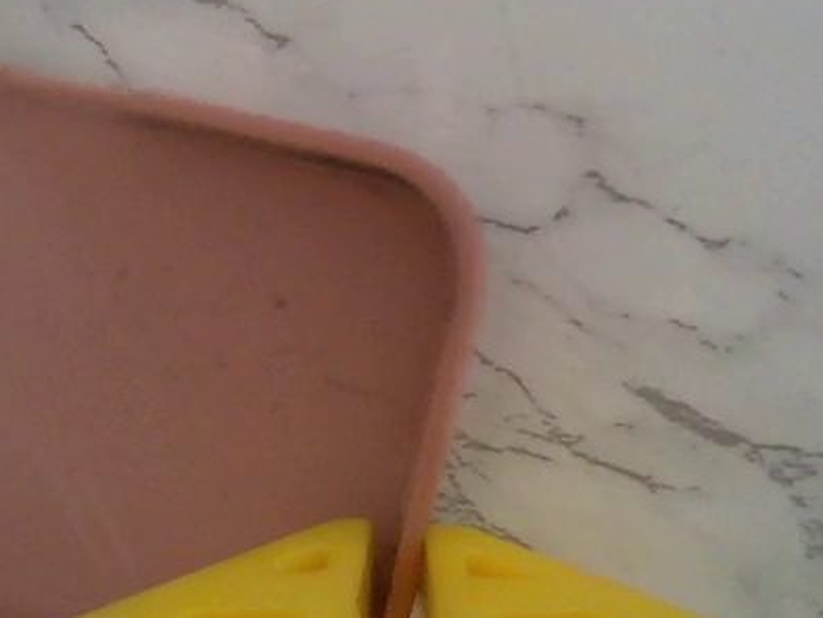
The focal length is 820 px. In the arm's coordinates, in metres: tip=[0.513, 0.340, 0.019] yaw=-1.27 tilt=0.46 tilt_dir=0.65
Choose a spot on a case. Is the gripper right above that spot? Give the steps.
Case: at (84, 368)
Spot straight below the gripper: (401, 562)
Error right in the image ≈ -0.038 m
Error up in the image ≈ 0.022 m
Image right, in the arm's axes = (cos(yaw), sin(yaw)) = (cos(-1.27), sin(-1.27)) = (0.296, -0.955)
Image up, in the arm's axes = (-sin(yaw), cos(yaw)) = (0.955, 0.296)
Move = error right × image right + error up × image up = -0.038 × (0.296, -0.955) + 0.022 × (0.955, 0.296) = (0.010, 0.043) m
New position = tip + move = (0.513, 0.340) + (0.010, 0.043) = (0.523, 0.383) m
Distance to move = √(0.010² + 0.043²) = 0.044 m
Lined up (within 0.02 m)? 0.044 ≥ 0.02, so no
